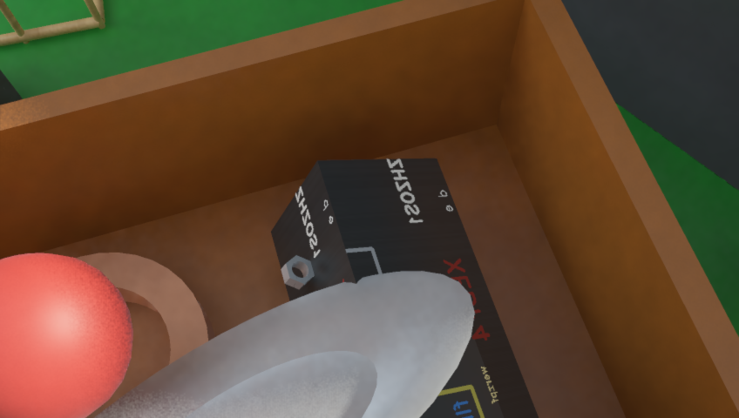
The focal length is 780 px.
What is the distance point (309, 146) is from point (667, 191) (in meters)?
0.207

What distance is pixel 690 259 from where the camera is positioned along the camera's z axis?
305 mm

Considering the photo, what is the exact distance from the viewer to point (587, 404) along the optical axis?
39.7cm

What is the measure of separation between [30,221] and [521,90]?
10.48 inches

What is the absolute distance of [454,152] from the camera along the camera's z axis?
462 millimetres

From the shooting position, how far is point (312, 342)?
31.6cm

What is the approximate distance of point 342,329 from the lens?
0.310 metres

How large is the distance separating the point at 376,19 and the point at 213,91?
8.2 cm

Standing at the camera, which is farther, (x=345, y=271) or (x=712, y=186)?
(x=712, y=186)

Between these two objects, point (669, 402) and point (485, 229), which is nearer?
point (669, 402)

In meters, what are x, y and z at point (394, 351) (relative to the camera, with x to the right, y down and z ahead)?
(0.008, 0.049, 0.267)

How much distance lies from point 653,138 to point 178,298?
28.9 cm

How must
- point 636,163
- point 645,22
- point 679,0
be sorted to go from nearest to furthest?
point 636,163 → point 679,0 → point 645,22

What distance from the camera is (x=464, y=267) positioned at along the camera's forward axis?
36.3cm

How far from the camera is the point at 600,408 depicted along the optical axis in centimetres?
39.6

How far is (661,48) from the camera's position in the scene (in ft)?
1.723

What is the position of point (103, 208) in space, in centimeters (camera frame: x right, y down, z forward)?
(-14.3, 0.0, 42.0)
